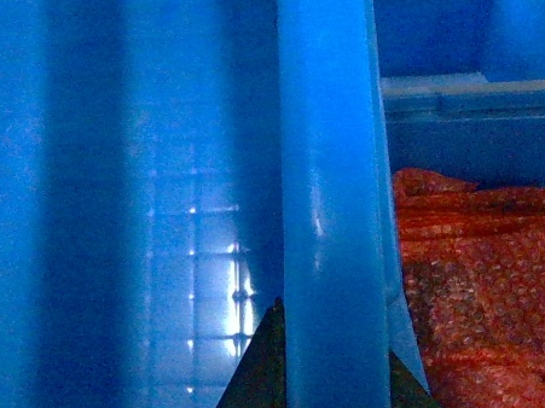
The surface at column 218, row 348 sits 21.8 cm from the camera.
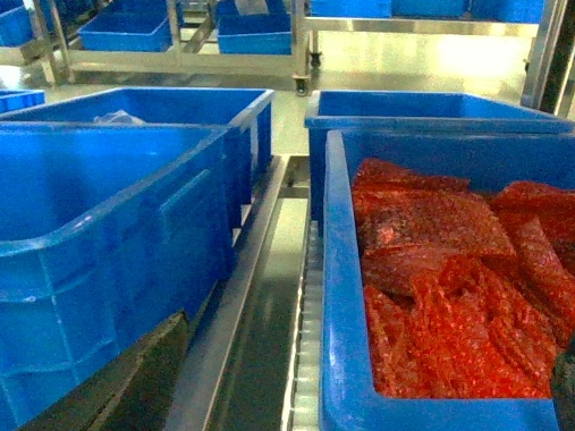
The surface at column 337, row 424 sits 14.2 cm from the camera.
